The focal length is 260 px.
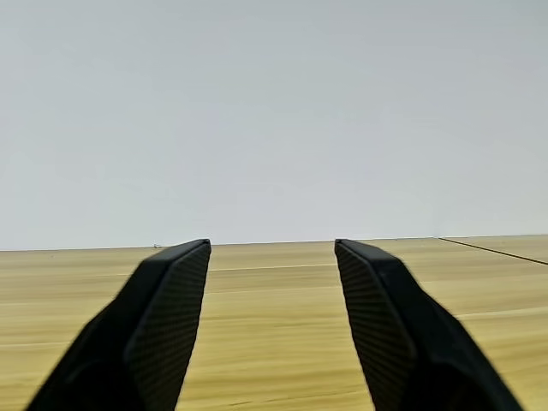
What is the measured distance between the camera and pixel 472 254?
580 mm

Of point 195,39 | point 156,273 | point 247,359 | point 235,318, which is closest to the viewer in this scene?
point 156,273

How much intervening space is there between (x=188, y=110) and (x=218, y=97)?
7.7 cm

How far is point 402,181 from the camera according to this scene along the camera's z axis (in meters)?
0.683

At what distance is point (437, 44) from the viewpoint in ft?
2.009

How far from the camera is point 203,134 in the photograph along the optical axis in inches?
24.76

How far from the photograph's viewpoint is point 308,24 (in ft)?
1.957

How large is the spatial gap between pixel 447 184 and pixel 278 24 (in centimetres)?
57.6

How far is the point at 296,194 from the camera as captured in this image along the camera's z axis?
0.673 meters

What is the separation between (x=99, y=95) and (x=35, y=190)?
0.905 ft

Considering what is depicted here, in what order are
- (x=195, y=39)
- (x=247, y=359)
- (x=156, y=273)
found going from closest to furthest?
(x=156, y=273)
(x=247, y=359)
(x=195, y=39)

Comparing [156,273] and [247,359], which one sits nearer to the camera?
[156,273]

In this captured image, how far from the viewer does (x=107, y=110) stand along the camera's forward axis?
601mm

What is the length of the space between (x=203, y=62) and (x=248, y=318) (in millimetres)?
570

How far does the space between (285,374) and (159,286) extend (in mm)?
210

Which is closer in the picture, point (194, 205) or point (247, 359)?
point (247, 359)

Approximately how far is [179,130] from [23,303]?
0.442 metres

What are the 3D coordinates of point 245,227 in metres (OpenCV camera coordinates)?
(-0.074, 0.015, 0.678)

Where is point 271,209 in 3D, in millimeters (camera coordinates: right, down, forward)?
(-7, -32, 675)

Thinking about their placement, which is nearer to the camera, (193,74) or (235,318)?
(235,318)

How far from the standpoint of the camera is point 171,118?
0.617 m

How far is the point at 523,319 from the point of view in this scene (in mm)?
313

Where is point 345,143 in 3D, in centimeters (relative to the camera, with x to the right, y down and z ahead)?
(18.2, -19.8, 65.7)
